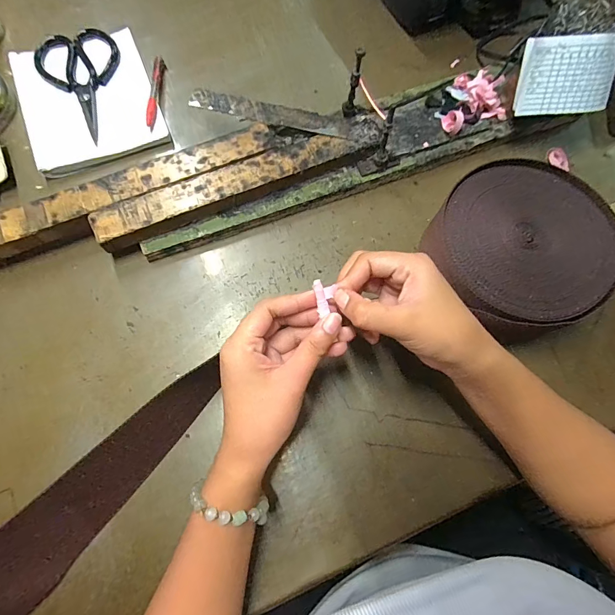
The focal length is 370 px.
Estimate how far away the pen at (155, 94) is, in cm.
47.1
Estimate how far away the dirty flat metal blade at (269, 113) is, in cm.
42.2
